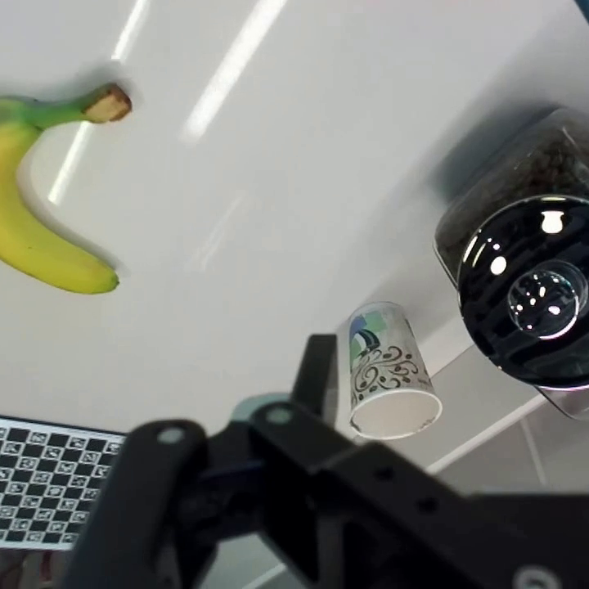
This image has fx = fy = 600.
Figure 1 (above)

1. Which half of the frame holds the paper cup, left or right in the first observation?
Right.
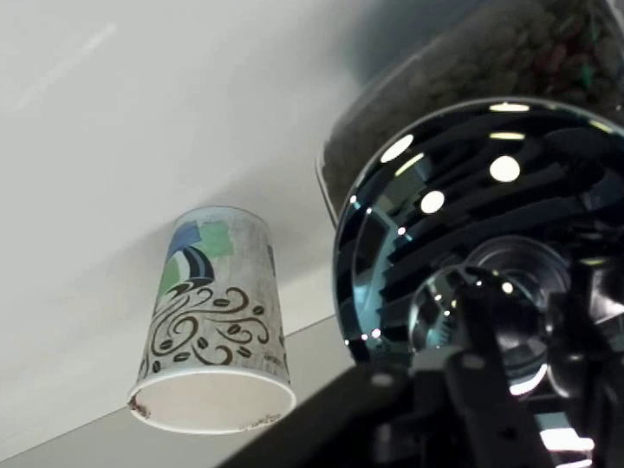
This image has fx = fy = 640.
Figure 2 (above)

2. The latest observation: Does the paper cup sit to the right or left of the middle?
Left.
